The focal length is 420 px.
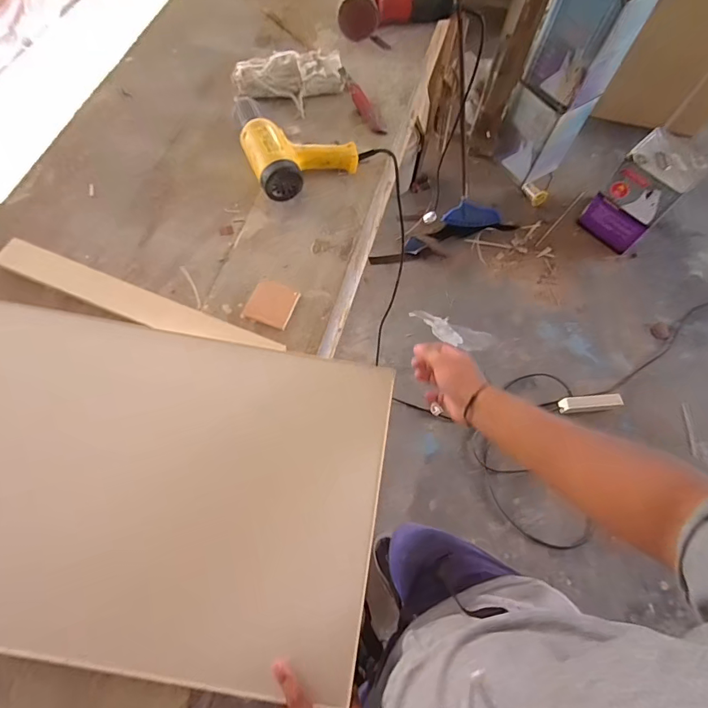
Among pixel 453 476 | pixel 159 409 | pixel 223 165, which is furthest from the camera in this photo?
pixel 453 476

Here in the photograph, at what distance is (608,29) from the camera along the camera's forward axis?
1.32 m

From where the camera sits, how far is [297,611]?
1.685 ft

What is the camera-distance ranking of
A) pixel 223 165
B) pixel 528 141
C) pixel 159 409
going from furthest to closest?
pixel 528 141 > pixel 223 165 > pixel 159 409

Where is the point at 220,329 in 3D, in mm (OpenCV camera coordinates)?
(-196, -35, 619)

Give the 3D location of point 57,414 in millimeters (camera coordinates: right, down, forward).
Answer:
(-350, 72, 496)

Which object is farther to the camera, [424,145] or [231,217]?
[424,145]

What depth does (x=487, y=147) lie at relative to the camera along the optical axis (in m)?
1.93

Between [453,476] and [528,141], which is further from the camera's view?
[528,141]

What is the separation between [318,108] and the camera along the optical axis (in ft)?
2.74

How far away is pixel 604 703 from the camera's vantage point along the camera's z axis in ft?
0.65

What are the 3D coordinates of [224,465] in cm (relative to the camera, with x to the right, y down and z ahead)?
(-16.7, 14.4, 54.4)

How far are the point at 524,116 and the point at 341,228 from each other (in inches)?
53.79

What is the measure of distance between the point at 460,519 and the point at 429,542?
0.70m

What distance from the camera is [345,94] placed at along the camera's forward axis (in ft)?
2.75

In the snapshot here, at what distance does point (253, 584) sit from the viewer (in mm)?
510

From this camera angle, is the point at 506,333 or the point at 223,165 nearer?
the point at 223,165

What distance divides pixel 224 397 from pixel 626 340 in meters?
1.62

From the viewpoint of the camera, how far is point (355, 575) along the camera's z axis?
55.3 centimetres

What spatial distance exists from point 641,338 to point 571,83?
0.96 meters

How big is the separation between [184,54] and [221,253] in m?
0.52

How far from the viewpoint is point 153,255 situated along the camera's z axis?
70.8 cm

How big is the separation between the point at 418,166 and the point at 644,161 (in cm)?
81.2
